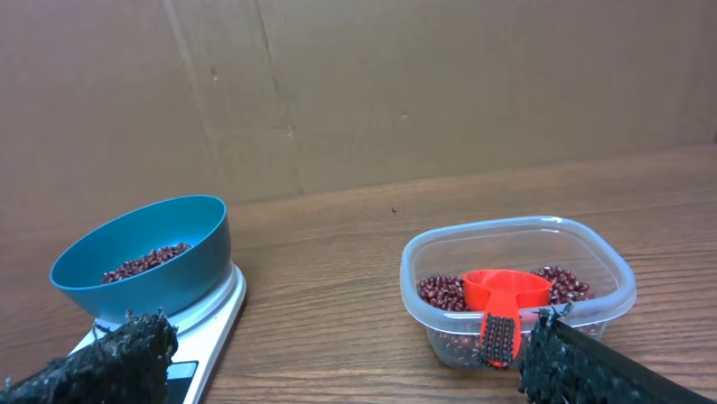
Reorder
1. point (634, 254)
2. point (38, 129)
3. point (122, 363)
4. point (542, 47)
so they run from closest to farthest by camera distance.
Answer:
point (122, 363), point (634, 254), point (542, 47), point (38, 129)

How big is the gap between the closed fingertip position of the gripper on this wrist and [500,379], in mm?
229

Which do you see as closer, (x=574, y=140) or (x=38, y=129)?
(x=574, y=140)

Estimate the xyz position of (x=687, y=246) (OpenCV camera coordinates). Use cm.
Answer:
(33.3, 4.6, 36.1)

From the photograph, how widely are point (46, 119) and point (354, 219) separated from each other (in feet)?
1.89

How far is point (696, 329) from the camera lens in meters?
0.28

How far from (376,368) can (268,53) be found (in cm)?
47.0

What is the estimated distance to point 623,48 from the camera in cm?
51.1

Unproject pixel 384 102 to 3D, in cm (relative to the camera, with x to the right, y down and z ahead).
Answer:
(4.6, -15.4, 57.3)

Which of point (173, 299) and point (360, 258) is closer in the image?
point (173, 299)

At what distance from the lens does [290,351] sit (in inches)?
13.06

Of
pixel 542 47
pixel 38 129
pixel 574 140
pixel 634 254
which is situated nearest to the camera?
pixel 634 254

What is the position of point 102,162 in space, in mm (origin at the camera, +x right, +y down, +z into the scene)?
(-463, -70, 660)

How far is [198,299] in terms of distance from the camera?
1.169ft

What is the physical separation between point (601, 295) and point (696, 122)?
1.544 feet

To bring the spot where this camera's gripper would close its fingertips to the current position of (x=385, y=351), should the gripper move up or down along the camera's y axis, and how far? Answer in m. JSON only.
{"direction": "down", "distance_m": 0.096}

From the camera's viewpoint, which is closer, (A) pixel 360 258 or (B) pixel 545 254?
(B) pixel 545 254

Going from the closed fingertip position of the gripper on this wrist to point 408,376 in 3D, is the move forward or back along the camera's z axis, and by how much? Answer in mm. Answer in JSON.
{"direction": "forward", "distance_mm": 193}

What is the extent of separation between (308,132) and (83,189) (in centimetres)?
46.0

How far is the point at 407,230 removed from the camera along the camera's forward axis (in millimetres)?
482

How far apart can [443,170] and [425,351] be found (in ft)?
1.20

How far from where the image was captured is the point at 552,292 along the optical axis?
0.29 metres

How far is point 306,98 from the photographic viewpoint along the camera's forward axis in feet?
1.90

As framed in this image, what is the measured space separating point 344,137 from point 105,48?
0.40 metres

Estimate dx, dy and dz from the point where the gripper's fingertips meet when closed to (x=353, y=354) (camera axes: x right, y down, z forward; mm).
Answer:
(-1, 99, 222)

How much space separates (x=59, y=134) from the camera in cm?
64.2

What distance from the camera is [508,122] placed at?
569 millimetres
